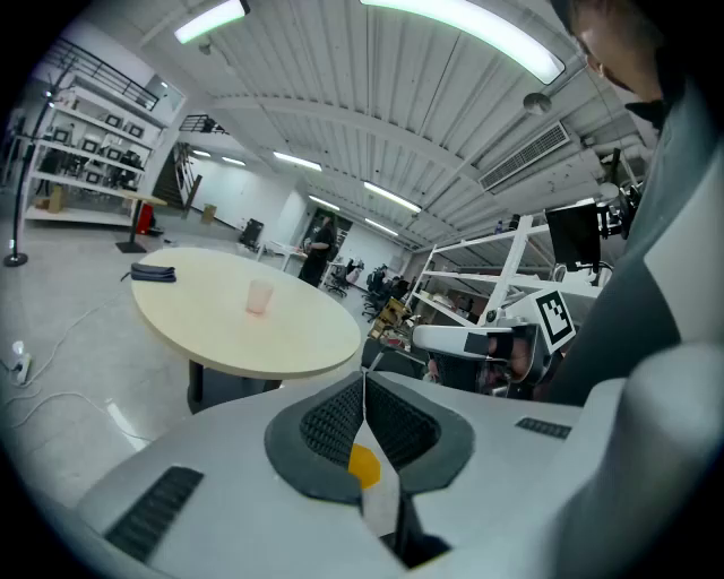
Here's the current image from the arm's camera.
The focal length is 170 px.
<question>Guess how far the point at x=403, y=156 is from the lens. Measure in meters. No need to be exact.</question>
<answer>2.5 meters.</answer>
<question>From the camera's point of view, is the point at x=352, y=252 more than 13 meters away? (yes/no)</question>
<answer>No.</answer>
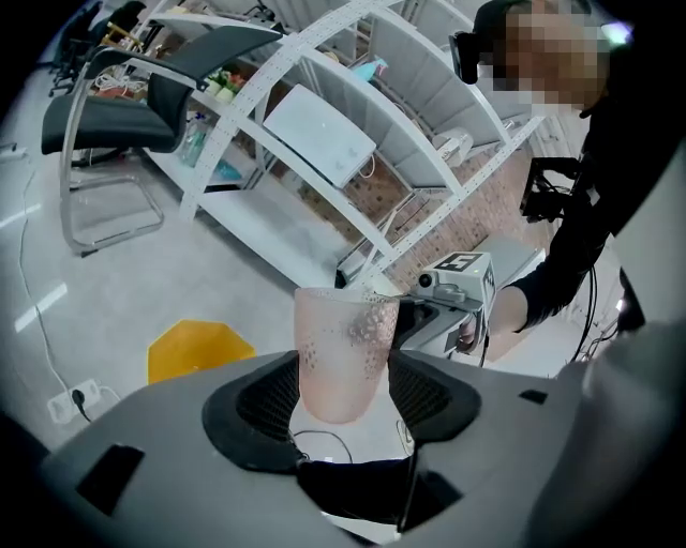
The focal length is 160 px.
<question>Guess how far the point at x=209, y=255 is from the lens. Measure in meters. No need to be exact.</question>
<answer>0.7 meters.</answer>
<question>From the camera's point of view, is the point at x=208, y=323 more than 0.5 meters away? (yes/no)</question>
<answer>No.</answer>
